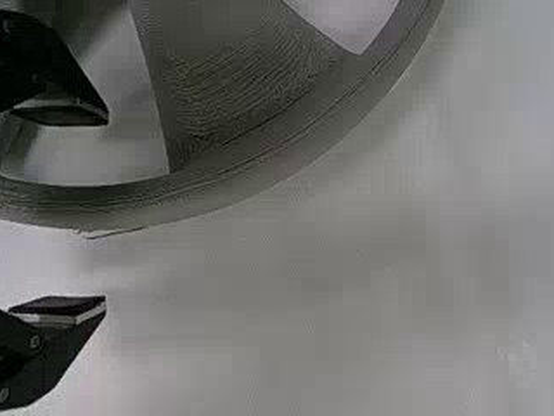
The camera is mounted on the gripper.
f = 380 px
* **sensor-to-spot at x=11, y=330 distance:** 10 centimeters.
* **the spot at x=534, y=68–the spot at x=130, y=32 distance:** 19 centimeters.
* **d(the spot at x=511, y=179, the spot at x=106, y=359):** 21 centimeters.
* **the spot at x=11, y=330 to the spot at x=199, y=285 straight line:** 8 centimeters.
* **distance from camera to the spot at x=492, y=312:** 17 centimeters.
* **lens-to-spot at x=199, y=285 distance:** 17 centimeters.
* **the spot at x=511, y=179 depth (from camera):** 17 centimeters.
